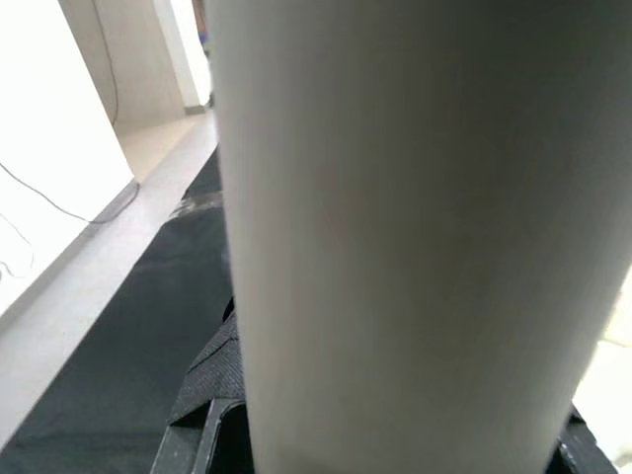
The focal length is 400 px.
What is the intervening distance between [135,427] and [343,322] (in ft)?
0.906

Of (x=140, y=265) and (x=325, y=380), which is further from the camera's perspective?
(x=140, y=265)

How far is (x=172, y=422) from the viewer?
0.067 m

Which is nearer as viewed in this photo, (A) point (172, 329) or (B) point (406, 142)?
(B) point (406, 142)

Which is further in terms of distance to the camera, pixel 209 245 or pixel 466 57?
pixel 209 245

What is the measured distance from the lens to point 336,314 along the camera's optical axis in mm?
50

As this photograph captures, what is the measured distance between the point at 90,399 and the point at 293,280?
30.7cm

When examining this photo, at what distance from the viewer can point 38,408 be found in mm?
285

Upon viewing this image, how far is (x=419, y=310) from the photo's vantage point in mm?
48

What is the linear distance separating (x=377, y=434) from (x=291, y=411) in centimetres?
1.2

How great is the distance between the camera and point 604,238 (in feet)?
0.150

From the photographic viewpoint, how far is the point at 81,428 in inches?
10.60

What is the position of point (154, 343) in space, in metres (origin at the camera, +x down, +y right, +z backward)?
(0.091, -0.131, -0.323)

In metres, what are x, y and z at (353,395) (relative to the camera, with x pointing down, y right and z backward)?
(0.022, 0.005, -0.053)

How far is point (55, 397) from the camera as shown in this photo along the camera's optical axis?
0.291m

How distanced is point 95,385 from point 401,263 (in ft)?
1.062

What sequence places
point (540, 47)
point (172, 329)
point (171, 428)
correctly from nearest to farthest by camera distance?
point (540, 47)
point (171, 428)
point (172, 329)

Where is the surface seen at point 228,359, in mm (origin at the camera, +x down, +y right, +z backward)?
(22, -15, -69)

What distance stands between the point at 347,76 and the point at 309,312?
0.094 feet

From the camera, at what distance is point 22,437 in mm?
268

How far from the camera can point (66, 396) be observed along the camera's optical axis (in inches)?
11.45

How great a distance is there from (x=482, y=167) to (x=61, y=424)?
33.2 cm

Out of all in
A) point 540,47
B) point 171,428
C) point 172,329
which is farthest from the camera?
point 172,329
